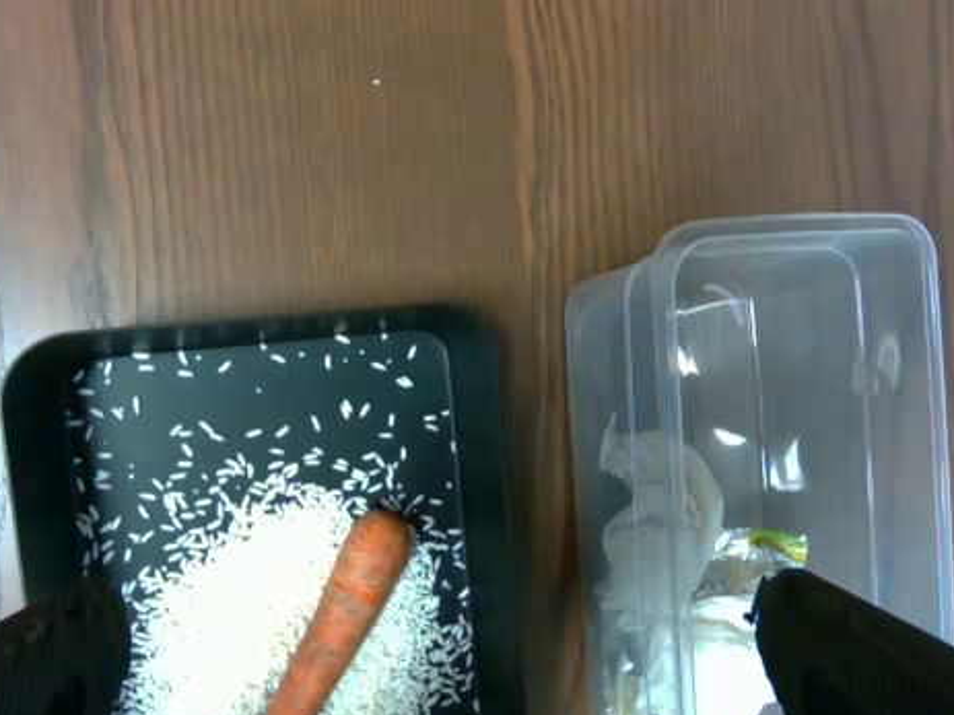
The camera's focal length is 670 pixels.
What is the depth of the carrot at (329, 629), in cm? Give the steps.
True size ≈ 2.3 cm
Edge pixels: (311, 620), (359, 644)
Size in the image = sqrt((359 - 311)^2 + (644 - 620)^2) = 54 px
Distance = focal length * true size / size in the image = 670 * 2.3 / 54 = 28.5 cm
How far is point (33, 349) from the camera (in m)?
0.243
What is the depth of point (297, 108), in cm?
29.8
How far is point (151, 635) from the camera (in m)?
0.284
